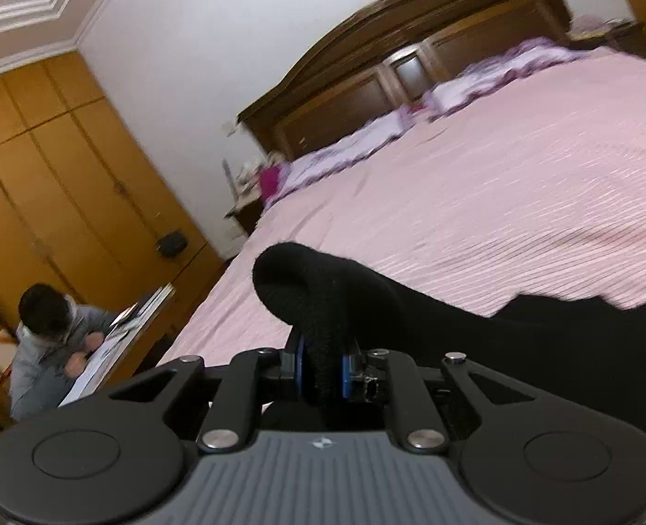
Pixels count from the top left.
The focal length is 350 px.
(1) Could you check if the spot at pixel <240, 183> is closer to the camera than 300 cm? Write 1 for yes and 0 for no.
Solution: 1
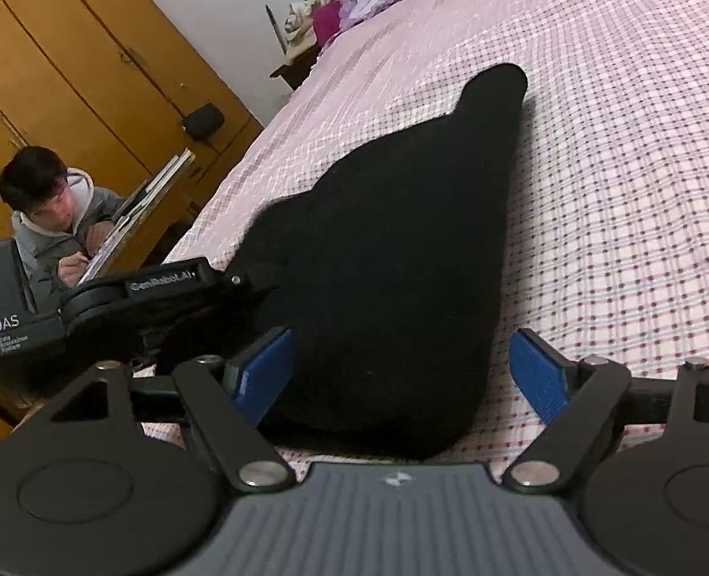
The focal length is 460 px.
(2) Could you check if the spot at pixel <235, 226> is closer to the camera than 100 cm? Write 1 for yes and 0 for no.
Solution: 1
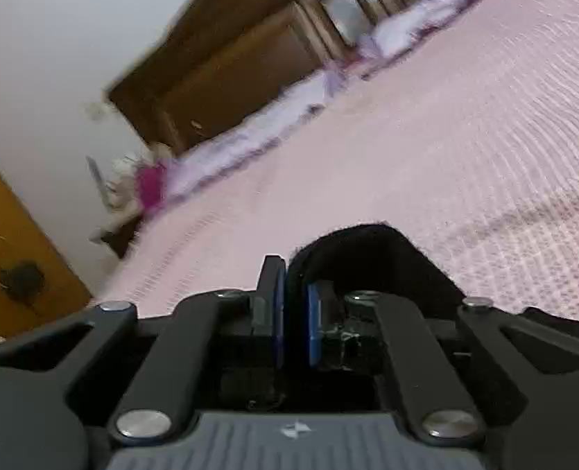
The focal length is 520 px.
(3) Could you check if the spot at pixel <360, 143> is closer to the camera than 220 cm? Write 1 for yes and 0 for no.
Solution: 1
